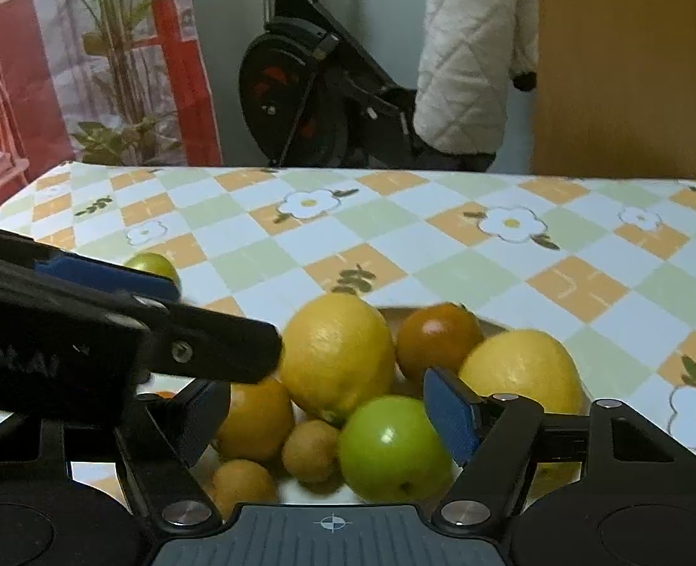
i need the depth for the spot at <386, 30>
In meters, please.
The depth is 1.269 meters.

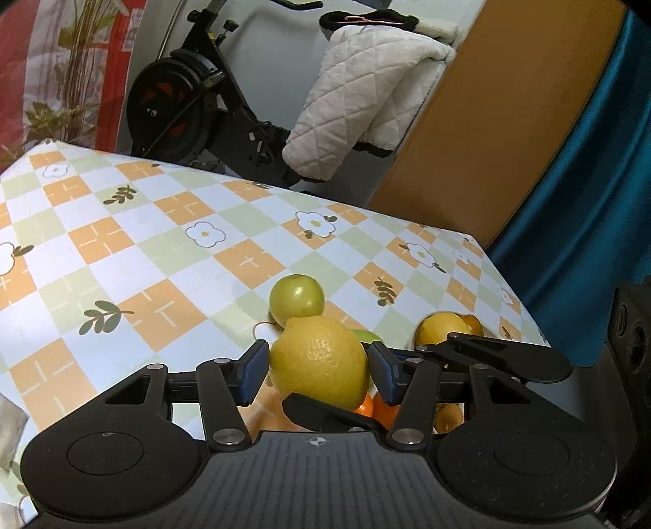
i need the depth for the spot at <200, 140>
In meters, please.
The depth is 1.010 meters.

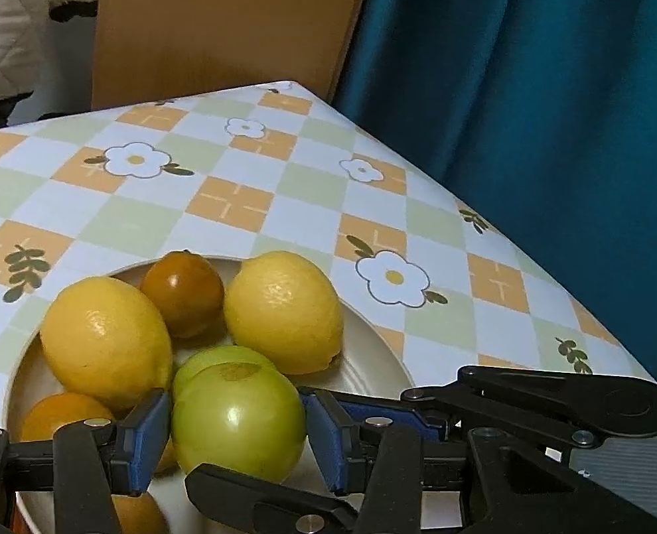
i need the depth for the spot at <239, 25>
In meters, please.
The depth is 0.539 meters.

